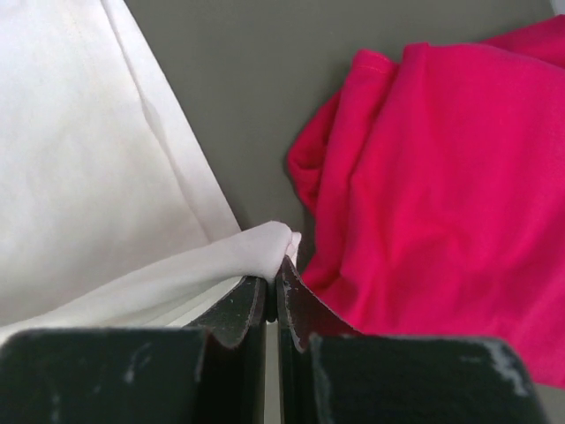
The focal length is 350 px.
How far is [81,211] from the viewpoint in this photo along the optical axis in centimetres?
21.5

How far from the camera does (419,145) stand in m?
0.193

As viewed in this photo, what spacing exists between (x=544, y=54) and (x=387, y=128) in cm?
12.6

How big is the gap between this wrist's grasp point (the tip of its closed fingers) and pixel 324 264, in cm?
7.5

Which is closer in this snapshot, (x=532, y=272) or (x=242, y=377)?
(x=242, y=377)

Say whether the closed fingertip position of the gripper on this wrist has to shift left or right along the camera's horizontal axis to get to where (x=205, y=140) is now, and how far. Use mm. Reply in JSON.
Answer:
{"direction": "left", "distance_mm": 47}

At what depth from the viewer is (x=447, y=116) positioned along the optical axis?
7.73 inches

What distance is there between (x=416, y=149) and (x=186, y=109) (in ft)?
0.472

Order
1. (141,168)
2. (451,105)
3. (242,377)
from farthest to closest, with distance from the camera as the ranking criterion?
(141,168) > (451,105) > (242,377)

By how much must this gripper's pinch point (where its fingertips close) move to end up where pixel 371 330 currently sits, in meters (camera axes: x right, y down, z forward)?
(0.053, 0.044, 0.043)

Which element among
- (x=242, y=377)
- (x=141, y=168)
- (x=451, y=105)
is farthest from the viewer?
(x=141, y=168)

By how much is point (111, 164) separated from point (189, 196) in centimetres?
5.2

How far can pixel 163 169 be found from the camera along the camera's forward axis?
0.221 meters

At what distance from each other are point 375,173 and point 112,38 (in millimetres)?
182

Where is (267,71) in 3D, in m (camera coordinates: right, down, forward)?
(-0.010, -0.096, 0.231)

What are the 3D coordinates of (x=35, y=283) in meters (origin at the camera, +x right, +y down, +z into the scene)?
(-0.153, 0.043, 0.212)

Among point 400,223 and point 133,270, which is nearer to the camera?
point 400,223

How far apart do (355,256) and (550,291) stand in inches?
4.81

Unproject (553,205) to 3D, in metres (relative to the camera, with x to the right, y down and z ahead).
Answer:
(0.169, -0.006, 0.212)

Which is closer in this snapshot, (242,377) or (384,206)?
(242,377)

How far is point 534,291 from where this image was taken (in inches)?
7.94

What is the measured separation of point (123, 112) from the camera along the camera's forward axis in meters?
0.216

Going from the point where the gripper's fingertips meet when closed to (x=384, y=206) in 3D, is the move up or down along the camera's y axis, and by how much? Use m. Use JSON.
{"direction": "up", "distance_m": 0.025}

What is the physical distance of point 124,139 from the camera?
0.217 metres

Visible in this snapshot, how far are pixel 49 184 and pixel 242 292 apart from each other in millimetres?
178

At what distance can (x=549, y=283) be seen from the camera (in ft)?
0.668

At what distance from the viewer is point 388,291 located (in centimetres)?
19.4
